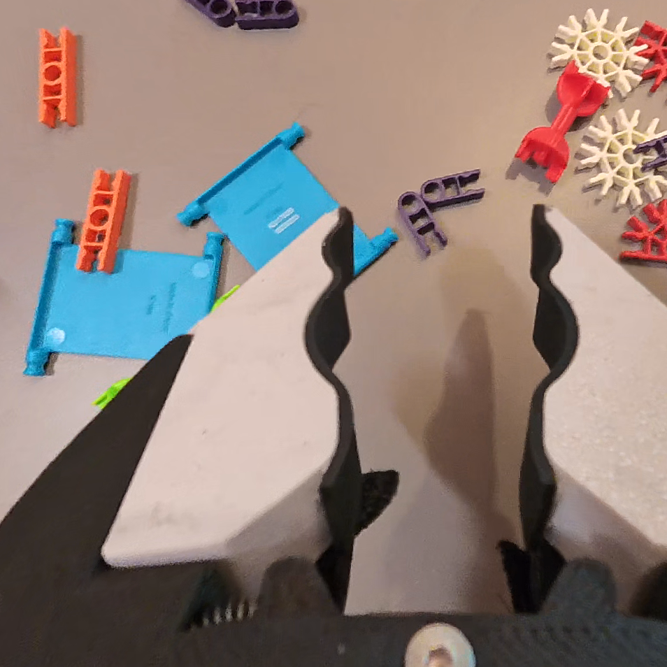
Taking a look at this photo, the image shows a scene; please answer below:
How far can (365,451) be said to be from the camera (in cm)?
20.3

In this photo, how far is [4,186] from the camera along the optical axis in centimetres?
23.1

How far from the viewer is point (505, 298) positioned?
19.7 cm

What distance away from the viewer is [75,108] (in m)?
0.227

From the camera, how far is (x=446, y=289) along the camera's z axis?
20.1cm

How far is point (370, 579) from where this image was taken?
0.656ft

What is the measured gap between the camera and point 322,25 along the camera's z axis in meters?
0.215

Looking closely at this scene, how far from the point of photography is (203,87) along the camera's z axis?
22.1 cm

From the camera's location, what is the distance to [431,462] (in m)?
0.199
